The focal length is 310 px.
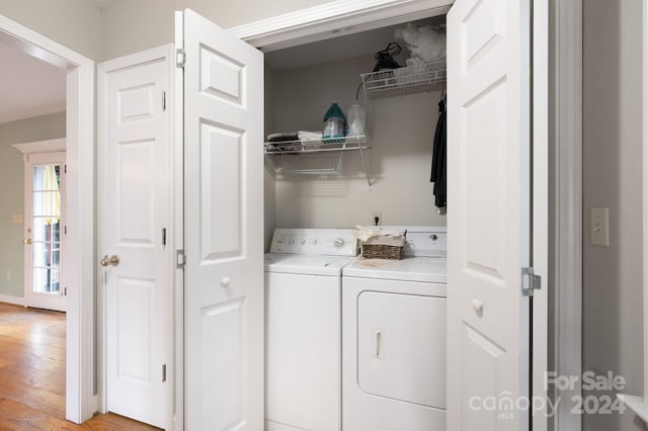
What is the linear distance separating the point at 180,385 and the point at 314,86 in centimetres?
218

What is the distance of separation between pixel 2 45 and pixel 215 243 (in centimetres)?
275

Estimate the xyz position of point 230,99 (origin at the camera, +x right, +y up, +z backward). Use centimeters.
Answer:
(-43, 54, -144)

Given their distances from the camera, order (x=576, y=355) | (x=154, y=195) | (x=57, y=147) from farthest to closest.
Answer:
1. (x=57, y=147)
2. (x=154, y=195)
3. (x=576, y=355)

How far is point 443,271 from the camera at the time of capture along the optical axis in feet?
4.91

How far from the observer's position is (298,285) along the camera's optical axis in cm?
167

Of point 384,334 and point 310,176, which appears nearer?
point 384,334

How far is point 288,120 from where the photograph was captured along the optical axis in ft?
8.48

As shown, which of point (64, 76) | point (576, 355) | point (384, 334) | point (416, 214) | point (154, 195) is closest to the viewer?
point (576, 355)

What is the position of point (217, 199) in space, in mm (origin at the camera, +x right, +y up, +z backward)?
(-474, 70, -1378)

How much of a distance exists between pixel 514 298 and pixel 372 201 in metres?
1.49

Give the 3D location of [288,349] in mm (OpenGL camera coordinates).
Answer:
(-195, -729, -1687)

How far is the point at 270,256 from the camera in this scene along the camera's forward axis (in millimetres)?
2139

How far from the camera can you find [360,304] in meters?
1.55

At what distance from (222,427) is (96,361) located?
41.1 inches

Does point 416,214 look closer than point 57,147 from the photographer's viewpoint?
Yes

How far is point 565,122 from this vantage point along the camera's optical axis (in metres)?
1.01

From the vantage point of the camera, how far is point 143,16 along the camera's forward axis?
1853 mm

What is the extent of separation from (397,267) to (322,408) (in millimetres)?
826

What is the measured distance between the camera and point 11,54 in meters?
2.61

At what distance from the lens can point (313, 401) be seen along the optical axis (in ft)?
5.34

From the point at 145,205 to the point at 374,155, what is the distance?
1.56m

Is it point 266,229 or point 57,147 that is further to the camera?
point 57,147
